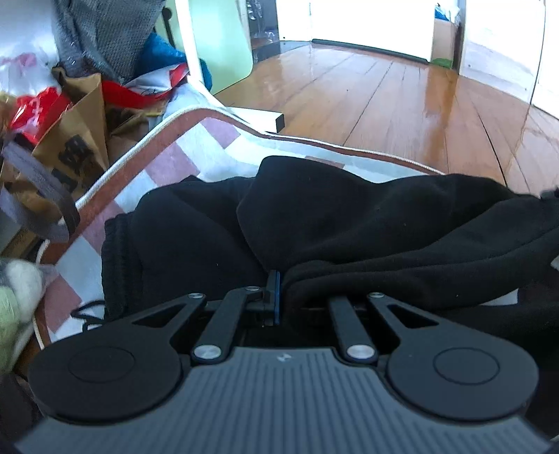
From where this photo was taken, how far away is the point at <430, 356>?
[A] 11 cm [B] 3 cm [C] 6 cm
C

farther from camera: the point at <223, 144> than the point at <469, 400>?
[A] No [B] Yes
B

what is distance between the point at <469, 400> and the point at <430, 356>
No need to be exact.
2 cm.

